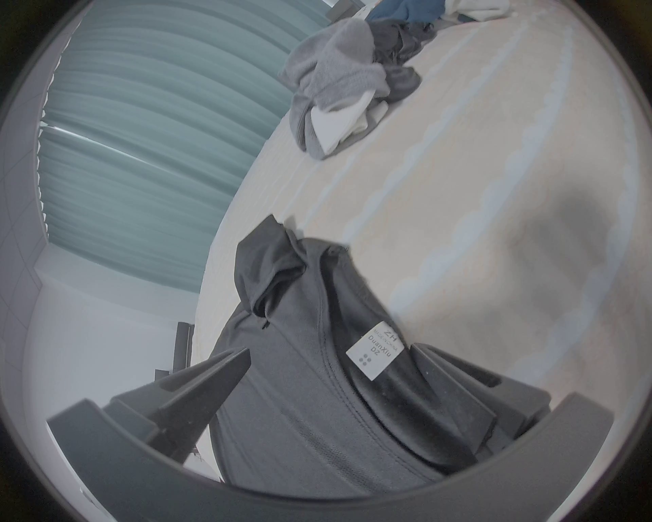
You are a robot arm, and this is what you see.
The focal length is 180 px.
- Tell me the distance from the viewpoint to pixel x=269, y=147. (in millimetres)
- Approximately 679 millimetres
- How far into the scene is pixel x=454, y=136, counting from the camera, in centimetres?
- Approximately 10.0 centimetres
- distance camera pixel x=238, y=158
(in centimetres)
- Approximately 116.9 centimetres
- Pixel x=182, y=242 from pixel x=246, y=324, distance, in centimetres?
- Approximately 189.3 centimetres
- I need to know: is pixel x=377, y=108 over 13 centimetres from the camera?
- Yes
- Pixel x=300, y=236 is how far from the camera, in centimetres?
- Approximately 22.0 centimetres
